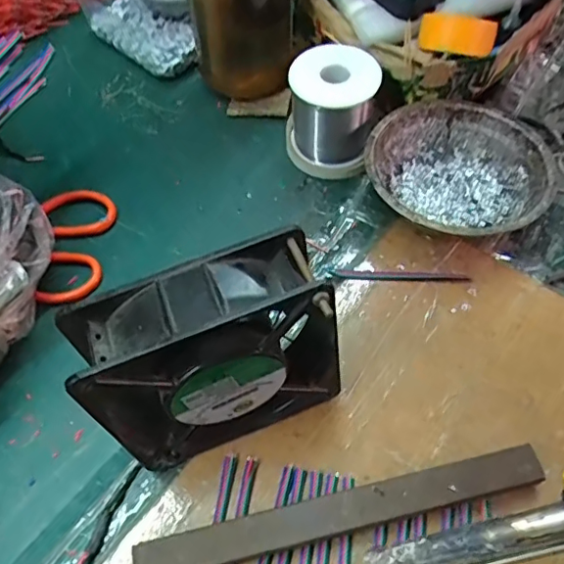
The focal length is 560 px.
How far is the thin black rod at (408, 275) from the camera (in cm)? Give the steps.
Endpoints: (329, 274), (470, 278)
Real span ~ 9.6 cm
Apparent span = sqrt((470 - 329)**2 + (278 - 274)**2) = 141 px
Depth = focal length * real span / apparent span = 560 * 9.6 / 141 = 38.1 cm
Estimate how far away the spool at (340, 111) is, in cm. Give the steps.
Endpoints: (334, 43), (334, 179)
Real span ~ 10.4 cm
Apparent span = 179 - 43 = 136 px
Depth = focal length * real span / apparent span = 560 * 10.4 / 136 = 42.8 cm
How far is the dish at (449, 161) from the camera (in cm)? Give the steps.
Endpoints: (364, 166), (556, 167)
Real span ~ 13.9 cm
Apparent span = sqrt((556 - 364)**2 + (167 - 166)**2) = 192 px
Depth = focal length * real span / apparent span = 560 * 13.9 / 192 = 40.5 cm
